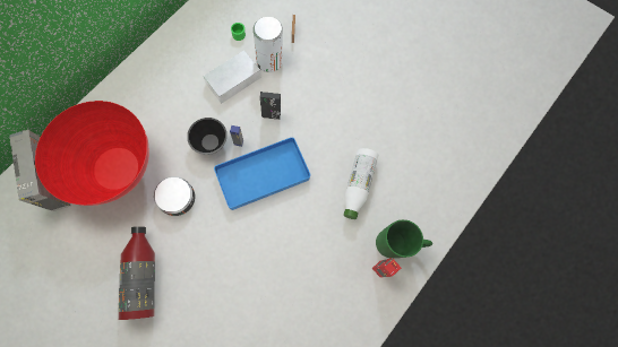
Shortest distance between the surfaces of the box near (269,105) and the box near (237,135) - 73 millimetres
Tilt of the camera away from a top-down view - 18°
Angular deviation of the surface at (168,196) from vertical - 90°
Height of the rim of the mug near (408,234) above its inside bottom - 89 millimetres
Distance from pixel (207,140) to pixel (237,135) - 102 millimetres
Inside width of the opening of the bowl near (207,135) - 82 millimetres
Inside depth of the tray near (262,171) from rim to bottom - 22 millimetres
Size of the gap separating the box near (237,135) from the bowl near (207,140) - 11 millimetres
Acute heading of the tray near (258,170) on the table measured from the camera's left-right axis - 23°
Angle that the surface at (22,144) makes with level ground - 0°
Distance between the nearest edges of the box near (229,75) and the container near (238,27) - 53 millimetres
